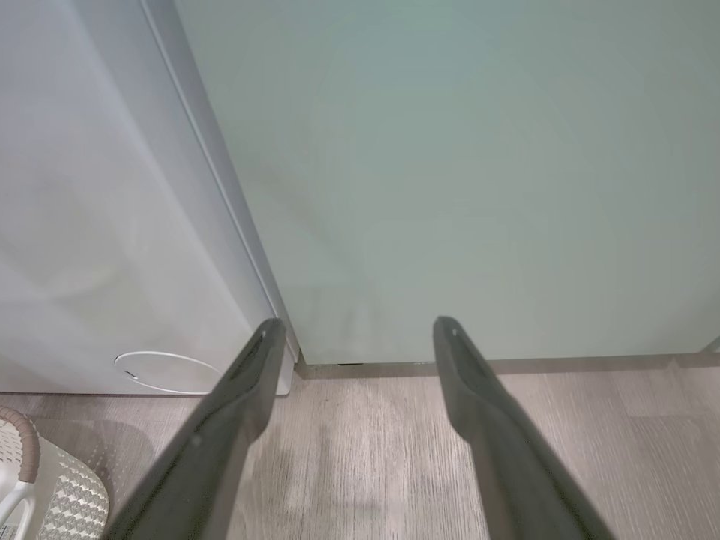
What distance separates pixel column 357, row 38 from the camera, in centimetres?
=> 17.0
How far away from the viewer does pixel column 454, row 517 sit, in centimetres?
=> 37.0
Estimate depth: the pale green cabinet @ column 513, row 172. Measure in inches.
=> 8.7
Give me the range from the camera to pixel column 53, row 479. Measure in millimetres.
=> 305
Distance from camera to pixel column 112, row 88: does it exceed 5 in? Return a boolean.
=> true
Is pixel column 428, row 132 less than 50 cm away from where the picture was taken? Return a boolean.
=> true
